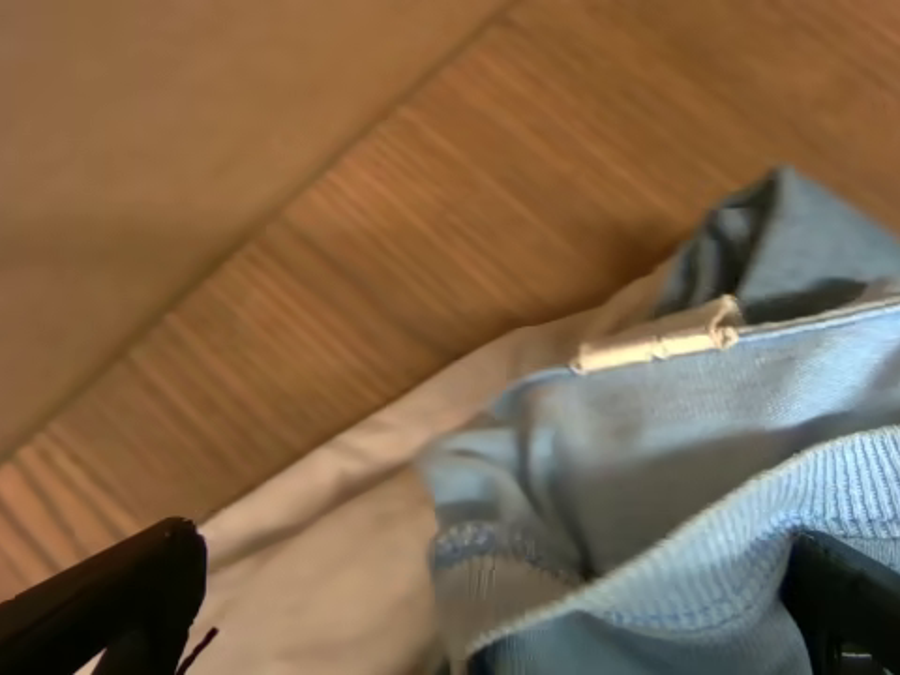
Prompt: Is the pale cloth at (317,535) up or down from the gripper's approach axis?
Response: down

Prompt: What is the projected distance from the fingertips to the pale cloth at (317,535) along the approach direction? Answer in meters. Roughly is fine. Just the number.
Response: 0.06

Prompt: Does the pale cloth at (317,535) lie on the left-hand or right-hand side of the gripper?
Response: left

